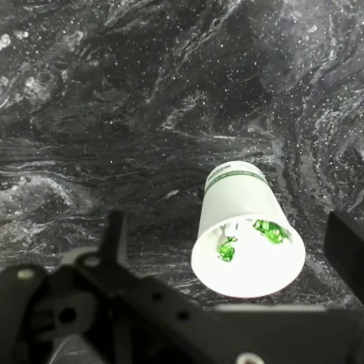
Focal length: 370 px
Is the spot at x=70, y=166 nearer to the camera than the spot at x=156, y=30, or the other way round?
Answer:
The spot at x=156, y=30.
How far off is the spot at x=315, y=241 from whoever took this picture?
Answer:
~17.5in.
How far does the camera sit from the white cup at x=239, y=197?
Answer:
~12.5in.
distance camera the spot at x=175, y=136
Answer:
~14.6in.
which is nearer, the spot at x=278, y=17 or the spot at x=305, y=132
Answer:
The spot at x=278, y=17.
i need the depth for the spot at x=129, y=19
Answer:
~12.2in.
